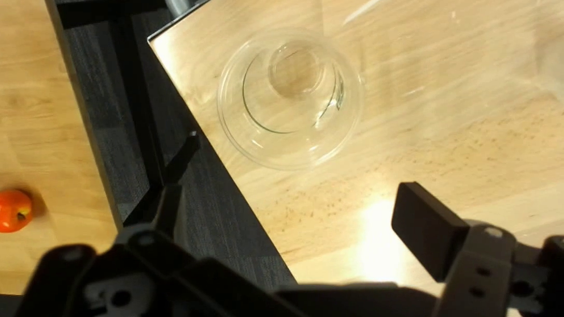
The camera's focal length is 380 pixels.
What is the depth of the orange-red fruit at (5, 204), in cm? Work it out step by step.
True size ~ 7.6 cm
Edges: (5, 189), (5, 233)
Apparent size = 233 - 189 = 44 px
Depth = focal length * true size / apparent size = 380 * 7.6 / 44 = 65.6 cm
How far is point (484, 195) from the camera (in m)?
0.364
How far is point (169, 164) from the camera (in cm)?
113.9
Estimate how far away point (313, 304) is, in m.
0.087
